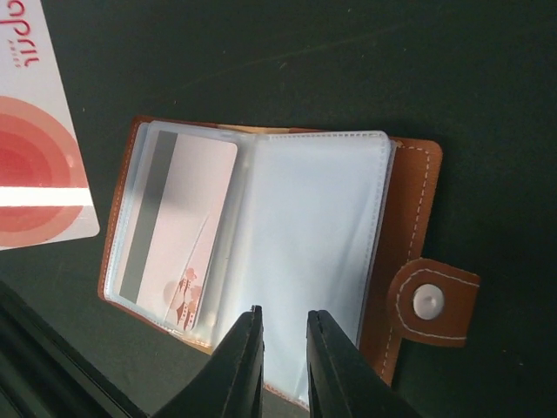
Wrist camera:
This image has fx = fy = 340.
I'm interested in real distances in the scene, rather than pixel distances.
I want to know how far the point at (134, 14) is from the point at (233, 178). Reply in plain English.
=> About 144 mm, straight-line.
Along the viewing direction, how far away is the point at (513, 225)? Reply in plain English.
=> Estimated at 107 mm.
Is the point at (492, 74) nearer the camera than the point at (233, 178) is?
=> yes
